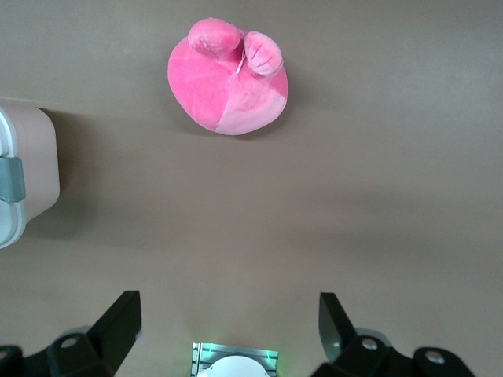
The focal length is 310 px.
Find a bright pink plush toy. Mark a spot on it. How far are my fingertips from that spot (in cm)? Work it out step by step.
Where the fingertips would meet: at (233, 300), depth ≈ 16.4 cm
Bright pink plush toy: at (228, 80), depth ≈ 39.0 cm
Ahead = object depth − fingertip depth = 39.0 − 16.4 = 22.6 cm
Right of the fingertips ≈ -2.2 cm
Down from the fingertips ≈ -20.0 cm
Distance = √(ahead² + right² + down²) = √(22.6² + (-2.2)² + (-20.0)²) = 30.3 cm
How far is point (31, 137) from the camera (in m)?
0.467
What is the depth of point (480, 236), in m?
0.609
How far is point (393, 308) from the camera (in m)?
0.656
